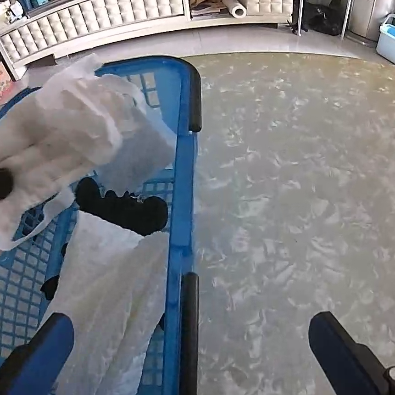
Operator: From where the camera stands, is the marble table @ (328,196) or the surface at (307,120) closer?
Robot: marble table @ (328,196)
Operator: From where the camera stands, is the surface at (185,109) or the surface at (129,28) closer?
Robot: surface at (185,109)
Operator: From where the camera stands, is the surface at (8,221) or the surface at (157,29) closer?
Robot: surface at (8,221)
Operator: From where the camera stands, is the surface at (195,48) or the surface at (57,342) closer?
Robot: surface at (57,342)
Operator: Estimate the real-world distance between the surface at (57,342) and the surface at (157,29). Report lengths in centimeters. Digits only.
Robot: 160.2
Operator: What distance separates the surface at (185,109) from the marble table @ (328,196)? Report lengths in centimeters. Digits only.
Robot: 18.6
